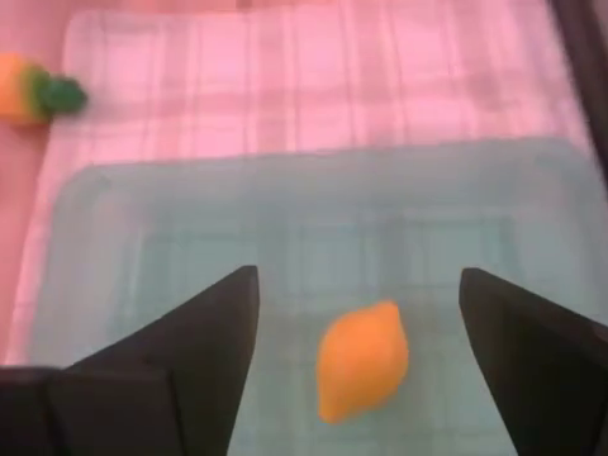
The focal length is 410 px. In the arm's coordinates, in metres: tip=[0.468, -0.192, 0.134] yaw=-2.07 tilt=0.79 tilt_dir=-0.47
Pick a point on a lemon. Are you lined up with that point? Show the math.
Lemon: at (357, 361)
Spot straight below the gripper: (344, 347)
Error right in the picture ≈ 0.007 m
Error up in the picture ≈ -0.006 m
Picture right, in the arm's axes = (cos(yaw), sin(yaw)) = (cos(-2.07), sin(-2.07)) = (-0.479, -0.878)
Picture up, in the arm's axes = (-sin(yaw), cos(yaw)) = (0.878, -0.479)
Move = error right × picture right + error up × picture up = 0.007 × (-0.479, -0.878) + (-0.006) × (0.878, -0.479) = (-0.009, -0.003) m
Goal = tip + move = (0.468, -0.192) + (-0.009, -0.003) = (0.459, -0.195) m
Distance to move = √((-0.009)² + (-0.003)²) = 0.009 m
Lined up (within 0.02 m)? 0.009 < 0.02, so yes
